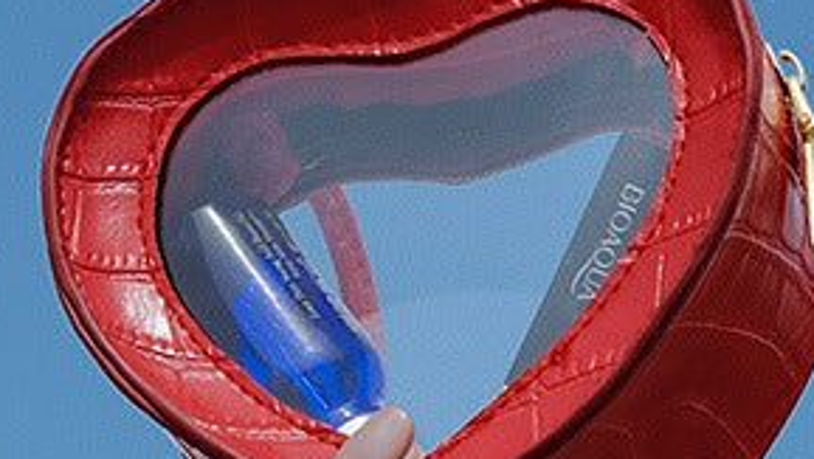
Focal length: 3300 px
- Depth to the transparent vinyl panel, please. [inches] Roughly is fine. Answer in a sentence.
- The z-distance from the camera to the transparent vinyl panel is 24 in.
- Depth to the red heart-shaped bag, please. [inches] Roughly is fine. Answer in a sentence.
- The z-distance from the camera to the red heart-shaped bag is 22 in.
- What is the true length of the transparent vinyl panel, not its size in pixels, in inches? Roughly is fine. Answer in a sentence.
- The actual length of the transparent vinyl panel is close to 4 in.
